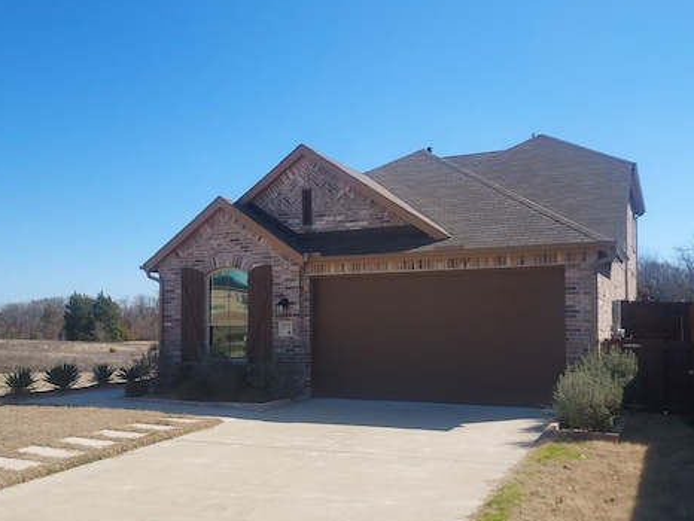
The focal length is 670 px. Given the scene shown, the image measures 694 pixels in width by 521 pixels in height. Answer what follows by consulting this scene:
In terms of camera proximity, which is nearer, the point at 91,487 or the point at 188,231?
the point at 91,487

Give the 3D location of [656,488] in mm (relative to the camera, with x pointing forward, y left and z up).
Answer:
(6193, -2909, -2152)

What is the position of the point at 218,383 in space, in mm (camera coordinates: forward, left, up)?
(13188, 2555, -2440)

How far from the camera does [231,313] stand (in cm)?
1477

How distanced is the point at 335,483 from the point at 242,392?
21.0 ft

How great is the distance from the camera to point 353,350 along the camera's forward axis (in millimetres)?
13745

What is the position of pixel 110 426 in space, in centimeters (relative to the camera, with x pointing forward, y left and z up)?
(1032, 367, -258)

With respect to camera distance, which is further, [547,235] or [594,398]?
[547,235]

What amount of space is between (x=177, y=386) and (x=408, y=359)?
4887 millimetres

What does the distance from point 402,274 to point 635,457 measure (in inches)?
259

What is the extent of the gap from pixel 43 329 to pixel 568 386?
41669mm

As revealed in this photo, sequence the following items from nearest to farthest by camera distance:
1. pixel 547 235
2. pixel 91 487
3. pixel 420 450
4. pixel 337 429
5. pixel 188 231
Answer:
pixel 91 487, pixel 420 450, pixel 337 429, pixel 547 235, pixel 188 231

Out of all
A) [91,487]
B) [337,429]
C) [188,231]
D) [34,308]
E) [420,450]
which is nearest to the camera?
[91,487]

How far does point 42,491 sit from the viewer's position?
6.71 m

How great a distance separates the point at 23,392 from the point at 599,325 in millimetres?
12230

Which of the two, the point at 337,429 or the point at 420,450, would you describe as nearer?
the point at 420,450

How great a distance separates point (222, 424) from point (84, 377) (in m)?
11.7

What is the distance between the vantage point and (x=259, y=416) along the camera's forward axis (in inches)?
458

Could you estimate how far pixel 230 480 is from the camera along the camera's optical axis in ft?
23.3

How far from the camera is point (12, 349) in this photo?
31.0 m

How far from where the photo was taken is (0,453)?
27.6 ft

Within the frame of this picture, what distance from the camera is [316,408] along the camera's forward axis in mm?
12381

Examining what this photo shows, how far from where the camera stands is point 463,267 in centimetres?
1266
